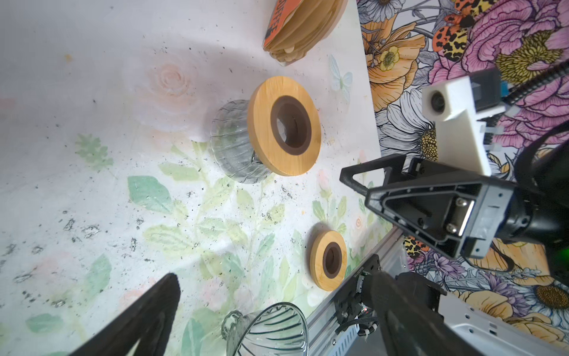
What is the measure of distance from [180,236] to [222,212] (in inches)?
2.23

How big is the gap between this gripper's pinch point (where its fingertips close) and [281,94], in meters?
0.170

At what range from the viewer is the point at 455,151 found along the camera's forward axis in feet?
0.634

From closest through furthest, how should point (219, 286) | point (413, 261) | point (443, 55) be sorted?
point (219, 286) < point (443, 55) < point (413, 261)

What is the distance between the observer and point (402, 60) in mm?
601

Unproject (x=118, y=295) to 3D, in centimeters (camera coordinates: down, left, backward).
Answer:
(11.3, 15.5, -19.5)

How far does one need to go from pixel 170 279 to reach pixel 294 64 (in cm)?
39.4

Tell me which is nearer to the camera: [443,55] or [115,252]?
[115,252]

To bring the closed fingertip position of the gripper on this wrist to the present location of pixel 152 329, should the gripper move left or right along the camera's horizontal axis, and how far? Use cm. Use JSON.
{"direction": "left", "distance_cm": 4.8}

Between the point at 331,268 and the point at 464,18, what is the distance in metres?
0.644

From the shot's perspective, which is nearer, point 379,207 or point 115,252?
point 379,207

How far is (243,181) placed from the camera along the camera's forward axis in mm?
294

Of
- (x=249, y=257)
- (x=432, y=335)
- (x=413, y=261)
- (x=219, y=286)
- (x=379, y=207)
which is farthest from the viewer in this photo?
(x=413, y=261)

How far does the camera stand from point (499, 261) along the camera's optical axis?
52.2 cm

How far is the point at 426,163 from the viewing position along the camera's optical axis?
20.7 centimetres

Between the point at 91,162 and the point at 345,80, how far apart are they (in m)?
0.522

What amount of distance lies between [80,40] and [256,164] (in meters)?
0.204

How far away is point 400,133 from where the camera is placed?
25.13 inches

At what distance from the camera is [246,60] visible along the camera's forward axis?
31.8cm

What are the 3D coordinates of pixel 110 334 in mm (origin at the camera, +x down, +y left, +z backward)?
(47, 52, -62)

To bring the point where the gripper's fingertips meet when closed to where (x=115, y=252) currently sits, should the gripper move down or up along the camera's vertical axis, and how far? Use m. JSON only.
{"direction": "down", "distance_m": 0.024}

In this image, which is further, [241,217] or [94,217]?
[241,217]

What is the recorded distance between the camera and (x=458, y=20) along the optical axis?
0.499 metres

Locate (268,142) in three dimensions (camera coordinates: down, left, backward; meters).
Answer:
(-0.026, 0.008, -0.192)

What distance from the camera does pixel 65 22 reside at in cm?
18.7

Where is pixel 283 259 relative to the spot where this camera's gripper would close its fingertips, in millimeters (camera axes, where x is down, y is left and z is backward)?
(86, -10, -238)

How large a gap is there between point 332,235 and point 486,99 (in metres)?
0.281
